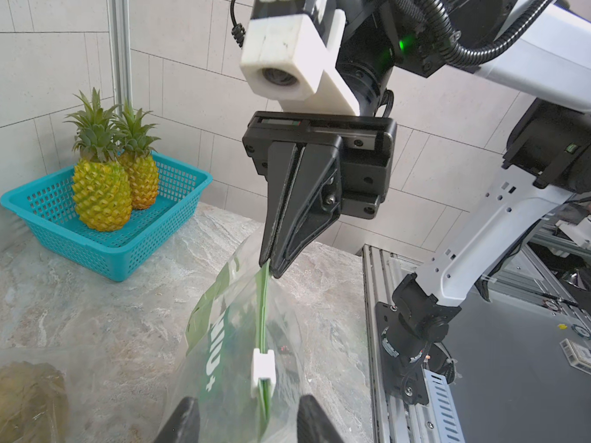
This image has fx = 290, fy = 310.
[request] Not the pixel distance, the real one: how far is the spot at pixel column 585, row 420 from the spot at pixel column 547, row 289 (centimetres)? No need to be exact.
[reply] About 40 cm
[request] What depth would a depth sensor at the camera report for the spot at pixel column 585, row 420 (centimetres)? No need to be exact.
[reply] About 57 cm
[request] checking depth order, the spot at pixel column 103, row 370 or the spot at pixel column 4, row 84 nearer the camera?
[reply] The spot at pixel column 103, row 370
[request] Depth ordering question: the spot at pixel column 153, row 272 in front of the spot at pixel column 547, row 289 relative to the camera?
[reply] Yes
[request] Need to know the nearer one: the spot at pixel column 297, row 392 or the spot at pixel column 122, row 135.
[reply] The spot at pixel column 297, row 392
